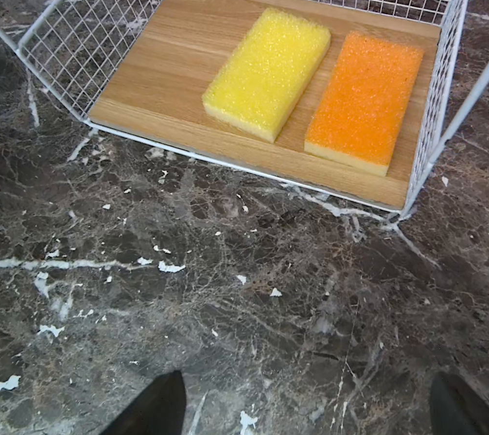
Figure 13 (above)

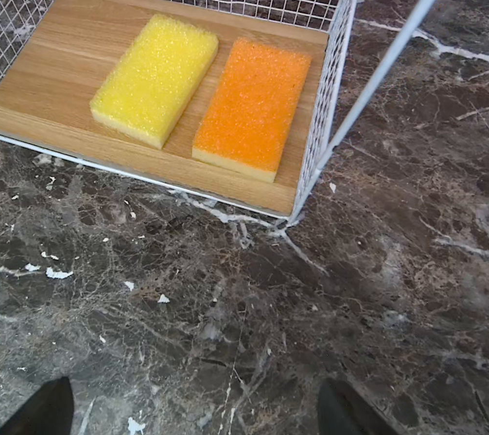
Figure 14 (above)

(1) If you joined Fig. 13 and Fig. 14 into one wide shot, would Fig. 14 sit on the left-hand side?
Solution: no
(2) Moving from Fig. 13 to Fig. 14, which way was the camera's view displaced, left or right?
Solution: right
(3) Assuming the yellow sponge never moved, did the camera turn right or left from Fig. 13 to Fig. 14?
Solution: right
